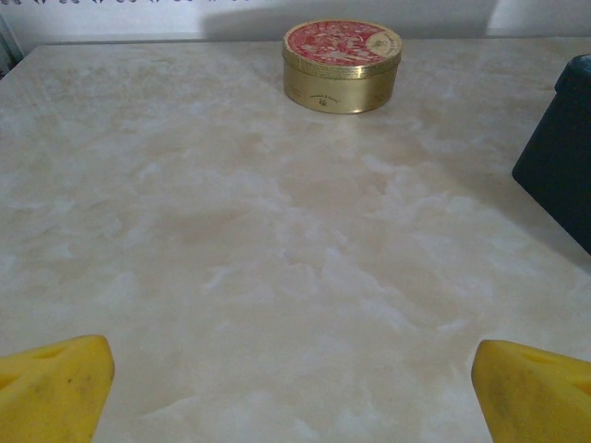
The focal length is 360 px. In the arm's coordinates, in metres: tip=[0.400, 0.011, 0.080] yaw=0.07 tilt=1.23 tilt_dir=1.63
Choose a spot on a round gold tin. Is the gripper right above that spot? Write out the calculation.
Round gold tin: pixel (342, 64)
Going straight down, the gripper lands at: (287, 431)
Error right in the picture ≈ 0.037 m
Error up in the picture ≈ 0.234 m
Picture right, in the arm's axes = (cos(yaw), sin(yaw)) = (cos(0.07), sin(0.07)) = (0.998, 0.070)
Picture up, in the arm's axes = (-sin(yaw), cos(yaw)) = (-0.070, 0.998)
Move = error right × picture right + error up × picture up = 0.037 × (0.998, 0.070) + 0.234 × (-0.070, 0.998) = (0.021, 0.236) m
New position = tip + move = (0.400, 0.011) + (0.021, 0.236) = (0.421, 0.247) m
Distance to move = √(0.021² + 0.236²) = 0.237 m
Lined up (within 0.02 m)? 0.237 ≥ 0.02, so no
